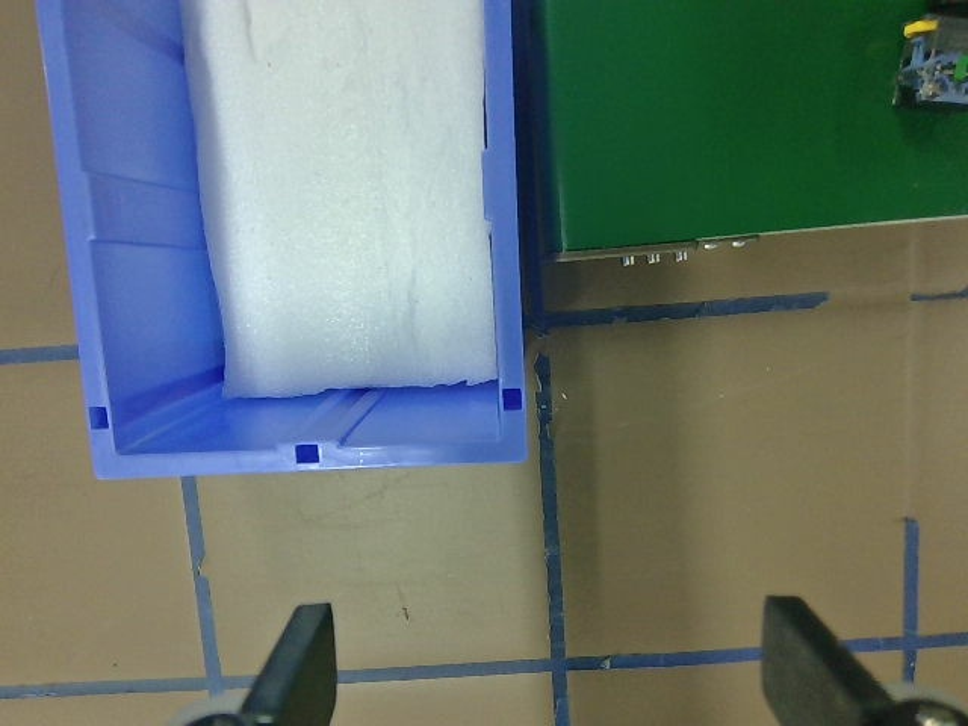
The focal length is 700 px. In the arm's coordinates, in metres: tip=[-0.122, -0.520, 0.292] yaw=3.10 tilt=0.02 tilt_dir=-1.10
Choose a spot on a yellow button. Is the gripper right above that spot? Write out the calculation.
Yellow button: pixel (920, 27)
Where the gripper would land: (520, 454)
Error right in the image ≈ 0.206 m
Error up in the image ≈ 0.205 m
Image right, in the arm's axes = (cos(yaw), sin(yaw)) = (cos(3.10), sin(3.10)) = (-0.999, 0.042)
Image up, in the arm's axes = (-sin(yaw), cos(yaw)) = (-0.042, -0.999)
Move = error right × image right + error up × image up = 0.206 × (-0.999, 0.042) + 0.205 × (-0.042, -0.999) = (-0.214, -0.196) m
New position = tip + move = (-0.122, -0.520) + (-0.214, -0.196) = (-0.336, -0.716) m
Distance to move = √((-0.214)² + (-0.196)²) = 0.290 m
Lined up (within 0.02 m)? 0.290 ≥ 0.02, so no
